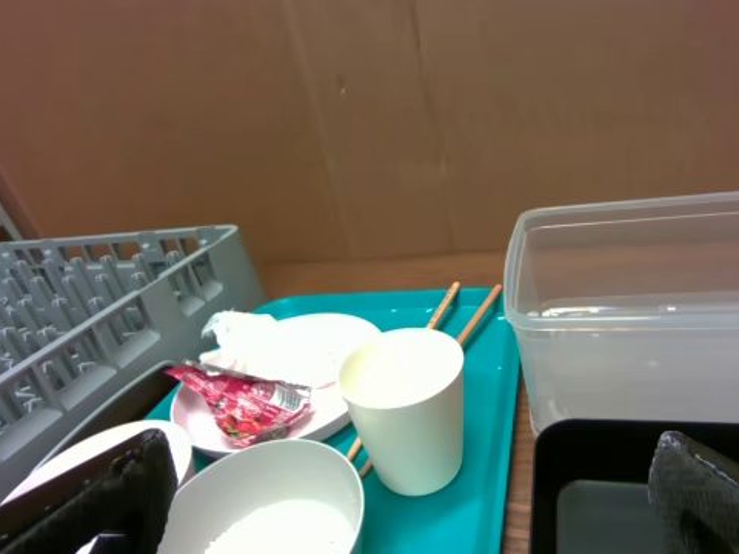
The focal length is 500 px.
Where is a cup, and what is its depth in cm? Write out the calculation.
Pixel: (402, 371)
Opposite edges: (401, 330), (401, 493)
Span in pixels = 493 − 330 = 163 px
Physical span ≈ 10.2 cm
Depth = focal length × physical span ÷ span in pixels = 500 × 10.2 ÷ 163 = 31.3 cm
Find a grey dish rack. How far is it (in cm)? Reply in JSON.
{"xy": [60, 314], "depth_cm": 62.8}
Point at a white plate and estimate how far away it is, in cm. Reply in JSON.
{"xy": [333, 333], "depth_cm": 48.8}
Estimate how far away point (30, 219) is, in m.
0.857
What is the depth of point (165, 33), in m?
0.618
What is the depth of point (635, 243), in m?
0.427
